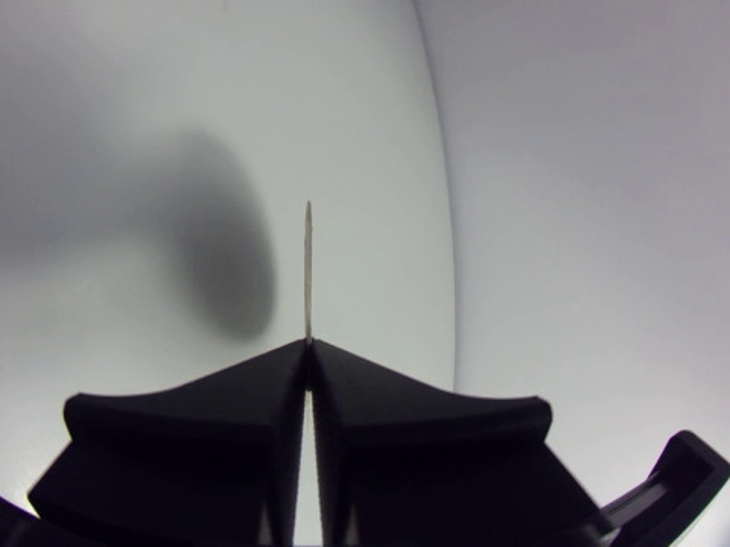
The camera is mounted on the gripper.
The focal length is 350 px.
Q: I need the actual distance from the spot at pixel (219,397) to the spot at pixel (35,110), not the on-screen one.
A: About 0.133 m.
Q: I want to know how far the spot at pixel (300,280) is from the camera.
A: About 0.237 m.
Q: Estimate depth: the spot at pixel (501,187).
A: About 0.628 m.
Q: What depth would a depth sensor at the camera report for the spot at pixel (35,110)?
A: About 0.077 m.
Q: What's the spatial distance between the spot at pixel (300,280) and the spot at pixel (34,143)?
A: About 0.185 m.
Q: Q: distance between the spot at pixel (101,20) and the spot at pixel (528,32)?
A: About 0.776 m.
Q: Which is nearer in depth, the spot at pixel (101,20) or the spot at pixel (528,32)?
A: The spot at pixel (101,20).
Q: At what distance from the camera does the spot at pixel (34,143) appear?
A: About 0.079 m.
